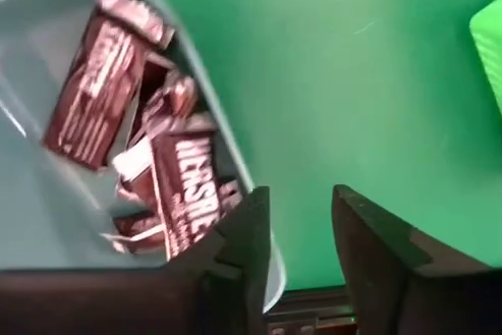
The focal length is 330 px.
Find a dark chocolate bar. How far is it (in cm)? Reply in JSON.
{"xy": [102, 84], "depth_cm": 13.8}
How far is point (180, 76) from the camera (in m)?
0.142
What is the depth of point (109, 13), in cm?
13.1
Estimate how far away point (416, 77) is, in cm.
16.9
